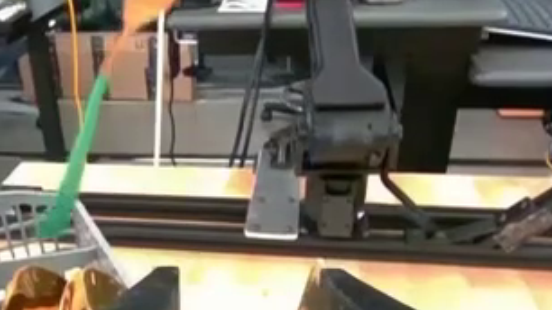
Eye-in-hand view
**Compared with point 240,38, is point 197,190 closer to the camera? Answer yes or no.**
Yes

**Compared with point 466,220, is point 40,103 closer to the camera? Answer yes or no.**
No

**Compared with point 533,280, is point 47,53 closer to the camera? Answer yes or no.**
No

